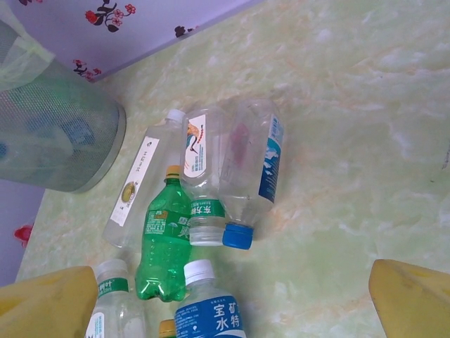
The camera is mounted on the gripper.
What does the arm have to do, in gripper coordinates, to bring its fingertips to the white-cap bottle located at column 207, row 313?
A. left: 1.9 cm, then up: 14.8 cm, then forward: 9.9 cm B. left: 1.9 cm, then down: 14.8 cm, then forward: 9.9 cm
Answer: B
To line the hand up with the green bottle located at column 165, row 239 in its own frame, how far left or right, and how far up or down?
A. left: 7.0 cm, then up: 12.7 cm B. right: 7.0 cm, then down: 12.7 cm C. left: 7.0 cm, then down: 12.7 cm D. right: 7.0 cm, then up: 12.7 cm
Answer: C
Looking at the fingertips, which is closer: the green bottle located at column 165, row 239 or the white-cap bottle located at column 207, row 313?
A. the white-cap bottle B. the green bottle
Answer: A
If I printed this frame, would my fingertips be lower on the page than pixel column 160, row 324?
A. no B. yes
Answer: A
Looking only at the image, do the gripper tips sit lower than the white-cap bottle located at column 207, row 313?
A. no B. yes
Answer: A
